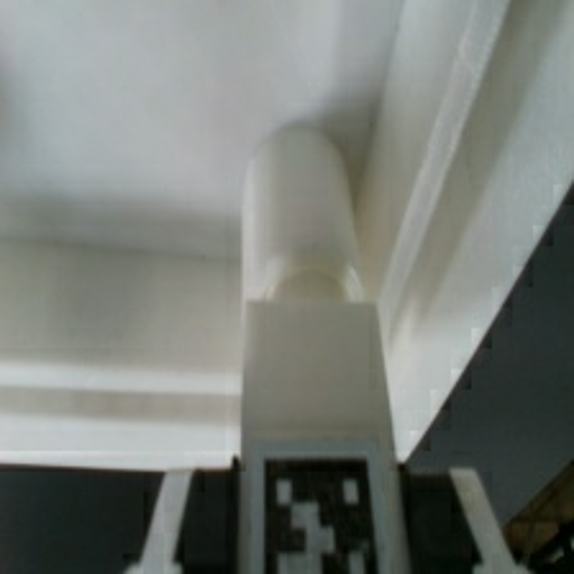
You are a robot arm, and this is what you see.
(1) What depth would a depth sensor at the camera report for pixel x=559, y=124?
(A) 8 inches
(B) 3 inches
(C) 5 inches
(D) 11 inches
Solution: B
(2) Report the depth value at pixel x=434, y=383. (in inches) No need to be exact.
Solution: 5 inches
(3) Which is farther from the spot the photo was taken from, the rim wall at pixel x=475, y=180 or the tabletop at pixel x=129, y=155?
(A) the tabletop
(B) the rim wall
Solution: A
(4) Which has the larger distance to the camera, pixel x=131, y=193 or pixel x=6, y=498?
(A) pixel x=6, y=498
(B) pixel x=131, y=193
Solution: A
